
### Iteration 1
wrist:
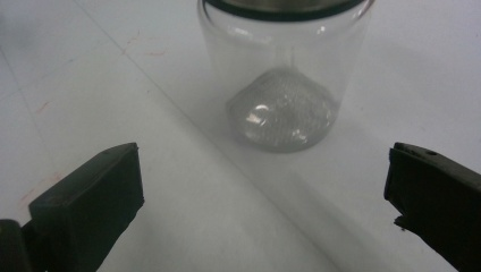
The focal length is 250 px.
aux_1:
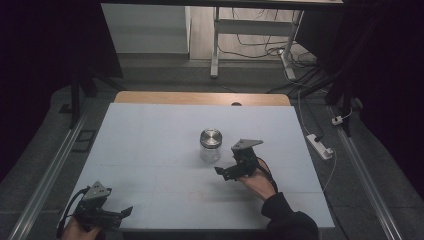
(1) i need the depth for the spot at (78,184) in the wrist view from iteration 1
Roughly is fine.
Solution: 6cm
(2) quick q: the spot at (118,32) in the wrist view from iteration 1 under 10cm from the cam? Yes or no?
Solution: no

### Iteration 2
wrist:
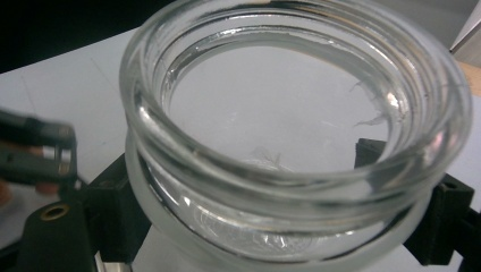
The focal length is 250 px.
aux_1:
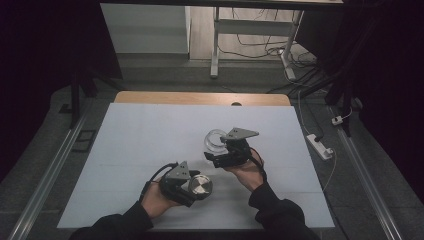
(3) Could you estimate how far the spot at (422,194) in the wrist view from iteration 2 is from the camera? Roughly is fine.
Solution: 7cm
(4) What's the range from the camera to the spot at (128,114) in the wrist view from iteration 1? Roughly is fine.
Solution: 19cm
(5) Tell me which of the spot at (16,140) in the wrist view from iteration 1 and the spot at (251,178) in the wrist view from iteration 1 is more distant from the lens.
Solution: the spot at (16,140) in the wrist view from iteration 1
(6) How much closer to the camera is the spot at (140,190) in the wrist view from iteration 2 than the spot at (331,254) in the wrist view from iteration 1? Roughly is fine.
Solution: 5cm
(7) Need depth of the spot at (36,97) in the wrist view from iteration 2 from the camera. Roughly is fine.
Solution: 32cm
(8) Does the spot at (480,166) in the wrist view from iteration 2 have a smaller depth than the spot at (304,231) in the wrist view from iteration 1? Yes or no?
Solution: no
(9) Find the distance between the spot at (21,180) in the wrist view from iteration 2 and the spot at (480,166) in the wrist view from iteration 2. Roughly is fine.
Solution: 34cm
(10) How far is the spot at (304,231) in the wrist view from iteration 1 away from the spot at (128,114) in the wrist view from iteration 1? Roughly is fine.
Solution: 15cm
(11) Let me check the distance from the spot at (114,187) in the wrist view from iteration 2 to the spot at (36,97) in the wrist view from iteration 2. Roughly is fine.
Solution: 35cm
